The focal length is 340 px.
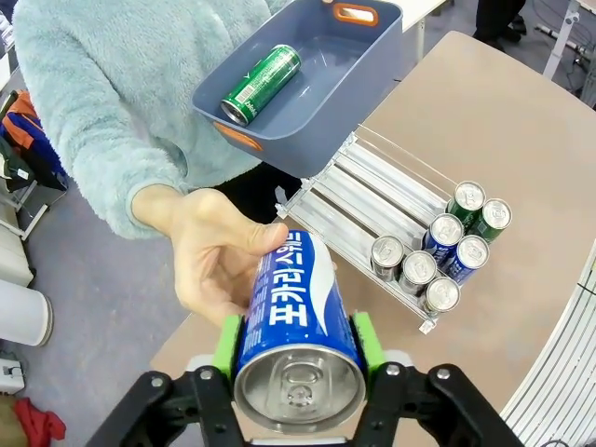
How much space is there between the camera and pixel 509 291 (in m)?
0.544

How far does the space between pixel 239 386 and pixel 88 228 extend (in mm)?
2283

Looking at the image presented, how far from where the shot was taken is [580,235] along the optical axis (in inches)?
21.24

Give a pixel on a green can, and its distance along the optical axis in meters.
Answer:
[263,84], 0.453 meters

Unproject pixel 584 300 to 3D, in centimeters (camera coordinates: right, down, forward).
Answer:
(70.7, 18.6, 60.1)

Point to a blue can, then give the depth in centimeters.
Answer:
(298,298), 13.6 centimeters

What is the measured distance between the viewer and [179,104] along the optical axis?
1.608 feet

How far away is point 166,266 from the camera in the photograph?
5.607ft

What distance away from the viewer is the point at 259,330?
124 mm

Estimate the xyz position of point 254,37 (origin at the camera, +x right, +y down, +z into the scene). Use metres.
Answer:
(-0.069, -0.286, 0.453)

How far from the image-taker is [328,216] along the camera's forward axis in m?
0.670

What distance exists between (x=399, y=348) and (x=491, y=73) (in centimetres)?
72.6

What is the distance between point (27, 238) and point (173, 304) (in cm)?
162.5

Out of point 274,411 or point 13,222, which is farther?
point 13,222

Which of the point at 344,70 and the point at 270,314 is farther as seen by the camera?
the point at 344,70

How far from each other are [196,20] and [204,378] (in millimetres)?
516

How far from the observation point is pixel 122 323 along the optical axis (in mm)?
1622

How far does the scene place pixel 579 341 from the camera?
0.569m

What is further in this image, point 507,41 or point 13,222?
point 13,222
